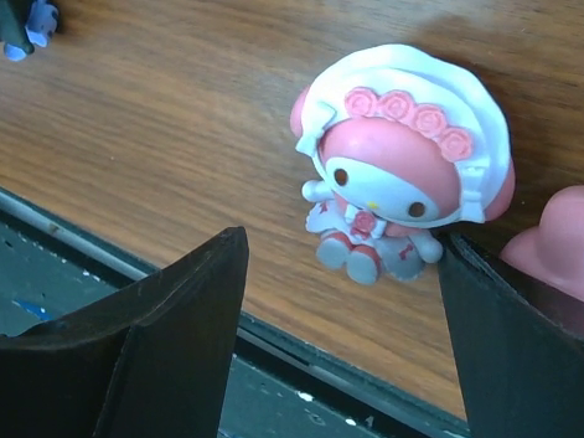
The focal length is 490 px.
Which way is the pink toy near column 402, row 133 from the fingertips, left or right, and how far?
1.4 cm to the right

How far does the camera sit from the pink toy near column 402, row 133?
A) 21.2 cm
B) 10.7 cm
B

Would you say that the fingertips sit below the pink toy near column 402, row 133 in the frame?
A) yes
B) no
A

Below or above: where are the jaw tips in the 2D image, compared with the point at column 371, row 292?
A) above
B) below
A

